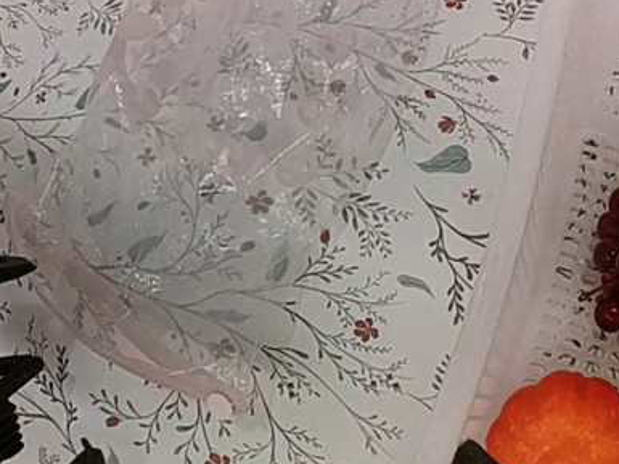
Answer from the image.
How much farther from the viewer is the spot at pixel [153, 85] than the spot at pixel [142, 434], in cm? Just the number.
6.3

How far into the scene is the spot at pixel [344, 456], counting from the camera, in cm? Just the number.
30.1

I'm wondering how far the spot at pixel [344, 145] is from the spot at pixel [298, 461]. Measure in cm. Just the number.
19.8

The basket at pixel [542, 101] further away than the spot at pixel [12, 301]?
No

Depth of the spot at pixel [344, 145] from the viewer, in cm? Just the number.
34.8

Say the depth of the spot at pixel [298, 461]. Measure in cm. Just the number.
30.5

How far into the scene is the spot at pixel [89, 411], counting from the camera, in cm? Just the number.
33.5

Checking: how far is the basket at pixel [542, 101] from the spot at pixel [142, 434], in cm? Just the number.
29.9

